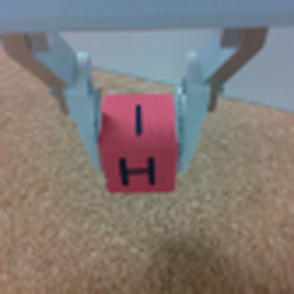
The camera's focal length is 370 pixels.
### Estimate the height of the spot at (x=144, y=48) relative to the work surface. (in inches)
1.2 inches.

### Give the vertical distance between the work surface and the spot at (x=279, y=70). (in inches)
1.4 inches.

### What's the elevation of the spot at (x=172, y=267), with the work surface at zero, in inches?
0.0 inches.

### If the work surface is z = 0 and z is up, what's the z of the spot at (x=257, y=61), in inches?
1.6 inches.

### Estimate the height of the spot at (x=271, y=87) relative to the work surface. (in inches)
0.7 inches.

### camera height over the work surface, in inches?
8.9 inches.

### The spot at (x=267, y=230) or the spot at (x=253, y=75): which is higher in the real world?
The spot at (x=253, y=75).

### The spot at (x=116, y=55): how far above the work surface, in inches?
0.6 inches.

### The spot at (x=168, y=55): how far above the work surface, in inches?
1.1 inches.

